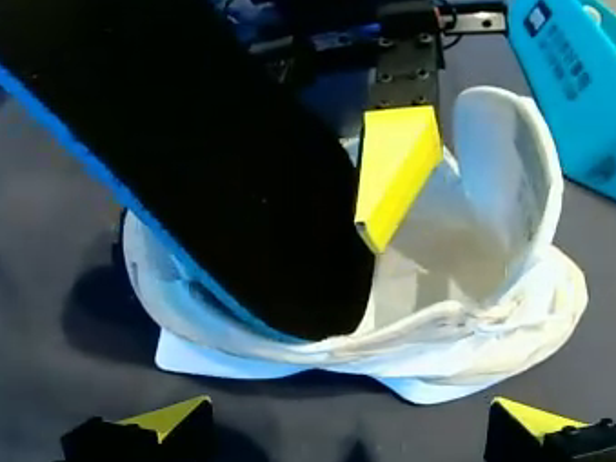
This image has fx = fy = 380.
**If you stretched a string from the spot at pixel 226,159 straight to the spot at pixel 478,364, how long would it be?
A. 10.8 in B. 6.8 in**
B

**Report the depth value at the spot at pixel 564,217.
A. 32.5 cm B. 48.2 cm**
A

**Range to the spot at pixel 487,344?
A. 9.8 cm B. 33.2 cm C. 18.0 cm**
C

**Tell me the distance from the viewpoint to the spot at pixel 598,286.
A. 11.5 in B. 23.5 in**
A

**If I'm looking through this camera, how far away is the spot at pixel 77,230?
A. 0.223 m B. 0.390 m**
A

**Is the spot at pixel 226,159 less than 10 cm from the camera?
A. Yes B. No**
A

